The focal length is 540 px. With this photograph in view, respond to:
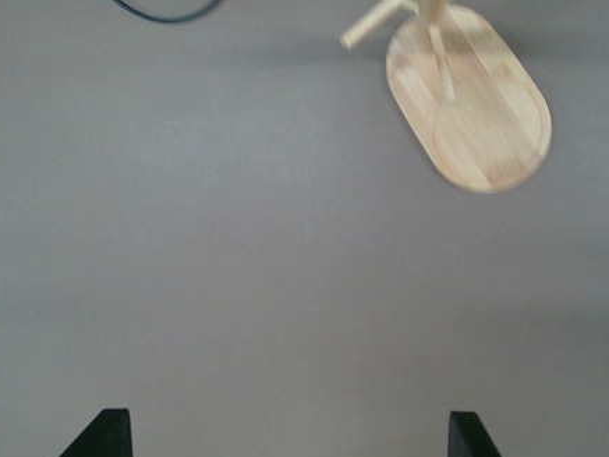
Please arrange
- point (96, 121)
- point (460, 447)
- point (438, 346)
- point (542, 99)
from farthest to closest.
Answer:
1. point (96, 121)
2. point (438, 346)
3. point (542, 99)
4. point (460, 447)

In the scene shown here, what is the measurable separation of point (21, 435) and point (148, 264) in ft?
1.060

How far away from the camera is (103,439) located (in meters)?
0.133

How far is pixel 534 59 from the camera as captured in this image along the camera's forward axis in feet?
1.941

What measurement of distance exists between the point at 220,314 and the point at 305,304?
112 millimetres

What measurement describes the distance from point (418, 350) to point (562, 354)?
16.5cm

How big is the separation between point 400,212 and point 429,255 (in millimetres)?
62

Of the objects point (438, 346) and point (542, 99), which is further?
point (438, 346)

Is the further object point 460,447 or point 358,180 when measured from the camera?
point 358,180

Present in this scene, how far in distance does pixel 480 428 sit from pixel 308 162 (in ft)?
1.754

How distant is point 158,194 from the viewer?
69.4cm

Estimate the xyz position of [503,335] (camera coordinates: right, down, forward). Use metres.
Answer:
(0.234, 0.125, 0.623)

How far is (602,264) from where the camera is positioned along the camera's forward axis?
594 millimetres

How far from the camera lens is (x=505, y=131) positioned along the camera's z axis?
1.953 feet

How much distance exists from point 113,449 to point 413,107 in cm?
54.1

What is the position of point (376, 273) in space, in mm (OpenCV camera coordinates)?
(87, 55, 647)

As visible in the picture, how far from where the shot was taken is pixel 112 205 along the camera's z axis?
70.8cm

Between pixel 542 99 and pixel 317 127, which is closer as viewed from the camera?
pixel 542 99

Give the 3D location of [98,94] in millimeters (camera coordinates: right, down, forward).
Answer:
(-262, -171, 698)

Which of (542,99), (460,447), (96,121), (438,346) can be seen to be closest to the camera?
(460,447)

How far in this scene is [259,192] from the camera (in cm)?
66.7

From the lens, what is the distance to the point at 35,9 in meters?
0.705

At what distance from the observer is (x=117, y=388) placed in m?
0.730
